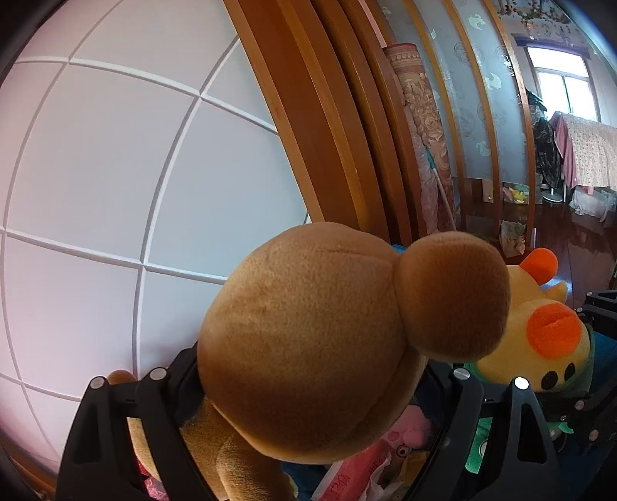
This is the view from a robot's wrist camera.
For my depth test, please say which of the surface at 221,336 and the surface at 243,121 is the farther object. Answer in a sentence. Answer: The more distant is the surface at 243,121.
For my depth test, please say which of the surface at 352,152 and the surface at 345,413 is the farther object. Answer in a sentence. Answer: The more distant is the surface at 352,152.
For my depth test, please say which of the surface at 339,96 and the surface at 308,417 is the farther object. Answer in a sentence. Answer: The more distant is the surface at 339,96.
